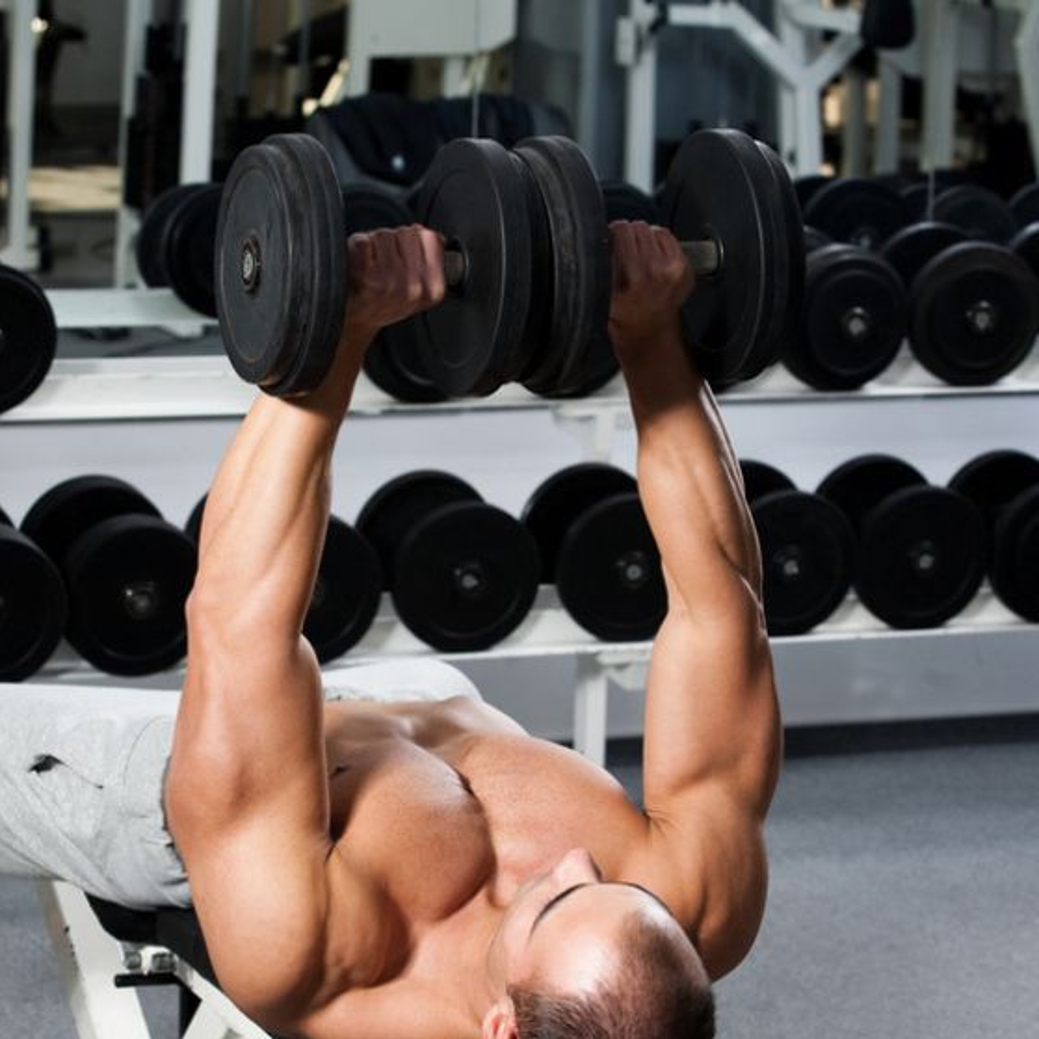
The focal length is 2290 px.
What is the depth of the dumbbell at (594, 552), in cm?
387.5
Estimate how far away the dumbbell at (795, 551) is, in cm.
396.3
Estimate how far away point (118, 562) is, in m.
3.578
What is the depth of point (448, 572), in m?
3.764
